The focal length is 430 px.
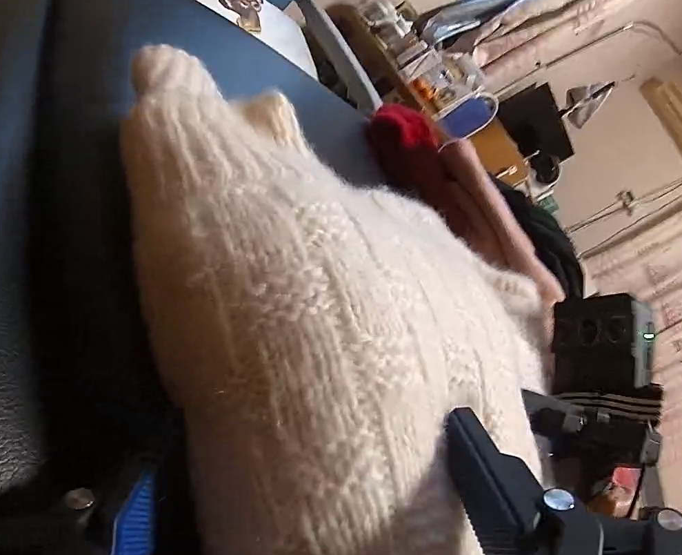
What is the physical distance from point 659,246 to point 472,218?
9.691 ft

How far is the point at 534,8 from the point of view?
51.38 inches

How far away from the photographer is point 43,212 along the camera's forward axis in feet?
0.407

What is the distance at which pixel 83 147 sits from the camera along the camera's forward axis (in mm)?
151

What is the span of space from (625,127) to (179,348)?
10.864ft

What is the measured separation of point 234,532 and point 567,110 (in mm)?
2152

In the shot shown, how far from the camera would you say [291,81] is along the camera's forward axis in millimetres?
402

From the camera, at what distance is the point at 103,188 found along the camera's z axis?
151 millimetres

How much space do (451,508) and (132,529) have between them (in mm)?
75

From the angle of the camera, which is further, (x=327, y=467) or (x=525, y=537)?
(x=327, y=467)

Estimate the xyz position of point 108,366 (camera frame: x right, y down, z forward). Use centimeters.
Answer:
(-7.5, 2.8, 12.0)

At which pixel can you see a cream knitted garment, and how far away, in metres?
(314, 340), 0.097 metres

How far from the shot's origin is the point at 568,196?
108.24 inches

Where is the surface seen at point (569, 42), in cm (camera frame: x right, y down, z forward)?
(103.0, -105.2, 148.4)

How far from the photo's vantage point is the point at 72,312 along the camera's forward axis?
118 mm

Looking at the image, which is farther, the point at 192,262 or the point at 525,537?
the point at 192,262

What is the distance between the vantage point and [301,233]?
111 mm

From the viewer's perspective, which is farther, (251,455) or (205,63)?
(205,63)
